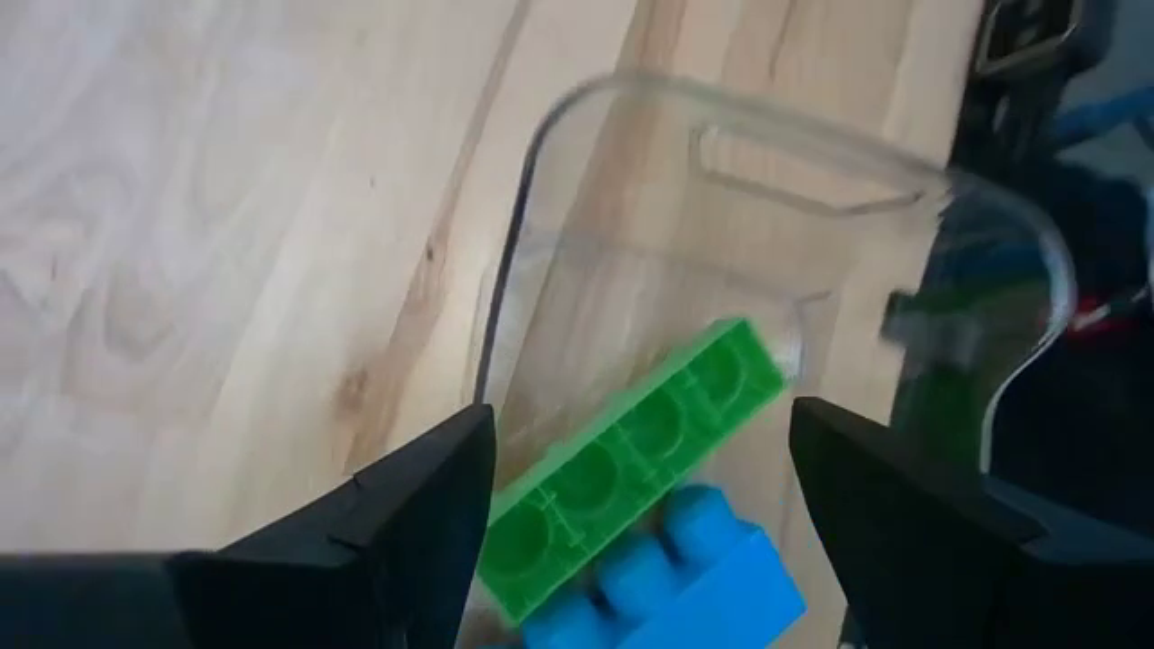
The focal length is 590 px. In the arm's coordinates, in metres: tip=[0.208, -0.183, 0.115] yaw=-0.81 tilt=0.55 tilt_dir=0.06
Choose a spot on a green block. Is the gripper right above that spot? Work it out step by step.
Green block: pixel (606, 475)
Going straight down, the gripper lands at: (489, 398)
Gap right in the image ~ 0.029 m
Gap up in the image ~ -0.023 m
Image right, in the arm's axes = (cos(yaw), sin(yaw)) = (cos(-0.81), sin(-0.81)) = (0.689, -0.724)
Image up, in the arm's axes = (-sin(yaw), cos(yaw)) = (0.724, 0.689)
Move = gap right * image right + gap up * image up = 0.029 * (0.689, -0.724) + (-0.023) * (0.724, 0.689) = (0.003, -0.037) m
Goal = tip + move = (0.208, -0.183) + (0.003, -0.037) = (0.211, -0.220) m
Distance to move = sqrt(0.003**2 + (-0.037)**2) = 0.037 m
Lined up (within 0.02 m)? 0.037 >= 0.02, so no
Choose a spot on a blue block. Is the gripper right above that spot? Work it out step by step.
Blue block: pixel (704, 594)
Going straight down, the gripper lands at: (489, 398)
Gap right in the image ~ 0.067 m
Gap up in the image ~ -0.068 m
Image right, in the arm's axes = (cos(yaw), sin(yaw)) = (cos(-0.81), sin(-0.81)) = (0.689, -0.724)
Image up, in the arm's axes = (-sin(yaw), cos(yaw)) = (0.724, 0.689)
Move = gap right * image right + gap up * image up = 0.067 * (0.689, -0.724) + (-0.068) * (0.724, 0.689) = (-0.003, -0.095) m
Goal = tip + move = (0.208, -0.183) + (-0.003, -0.095) = (0.205, -0.278) m
Distance to move = sqrt((-0.003)**2 + (-0.095)**2) = 0.095 m
Lined up (within 0.02 m)? 0.095 >= 0.02, so no
